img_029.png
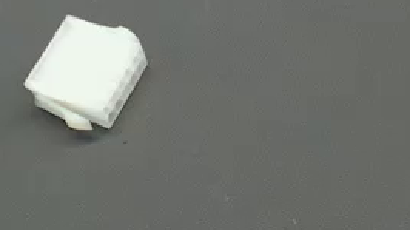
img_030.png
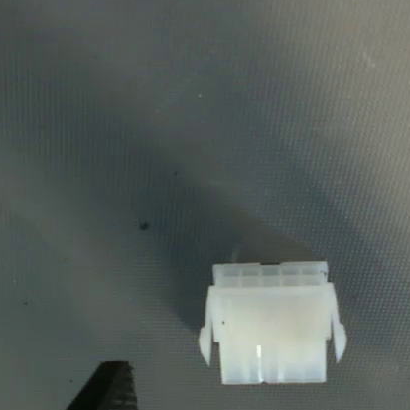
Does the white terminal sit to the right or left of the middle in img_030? right
